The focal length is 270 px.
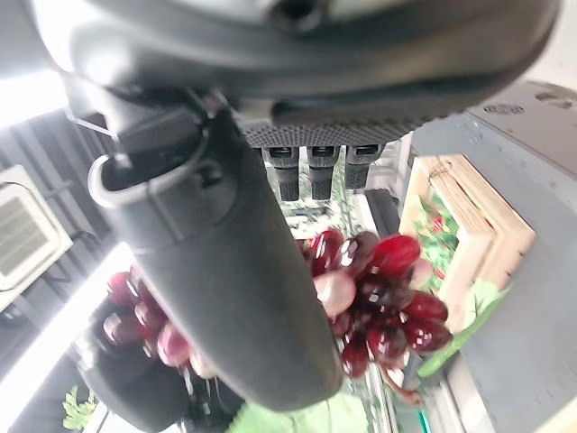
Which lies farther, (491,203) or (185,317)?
(491,203)

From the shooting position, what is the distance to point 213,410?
0.659ft

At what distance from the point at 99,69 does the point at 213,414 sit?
0.227 metres

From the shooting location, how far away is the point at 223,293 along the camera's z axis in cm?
6.3

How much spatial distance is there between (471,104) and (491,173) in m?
0.793

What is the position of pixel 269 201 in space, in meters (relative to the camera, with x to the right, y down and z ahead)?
(-0.004, -0.005, 0.064)

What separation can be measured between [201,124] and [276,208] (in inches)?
0.97

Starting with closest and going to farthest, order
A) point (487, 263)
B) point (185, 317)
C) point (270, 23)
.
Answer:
point (270, 23), point (185, 317), point (487, 263)

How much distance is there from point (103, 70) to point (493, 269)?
743mm

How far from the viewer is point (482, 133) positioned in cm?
70.9

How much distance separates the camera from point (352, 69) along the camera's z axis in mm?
51

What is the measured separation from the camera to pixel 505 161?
0.634 meters

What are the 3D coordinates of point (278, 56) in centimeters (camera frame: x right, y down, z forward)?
(-0.1, -2.9, 4.8)

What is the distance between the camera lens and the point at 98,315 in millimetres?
172

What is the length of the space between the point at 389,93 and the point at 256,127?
0.123ft

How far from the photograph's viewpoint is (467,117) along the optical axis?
771mm

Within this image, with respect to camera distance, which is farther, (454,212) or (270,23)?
(454,212)

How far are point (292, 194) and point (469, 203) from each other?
604 millimetres

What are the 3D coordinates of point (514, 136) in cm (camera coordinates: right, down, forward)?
(50.5, -19.2, 59.7)

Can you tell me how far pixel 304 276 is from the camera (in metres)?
0.074

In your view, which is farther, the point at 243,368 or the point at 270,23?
the point at 243,368

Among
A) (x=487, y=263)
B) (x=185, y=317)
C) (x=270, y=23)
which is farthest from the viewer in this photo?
(x=487, y=263)

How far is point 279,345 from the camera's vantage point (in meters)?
0.072
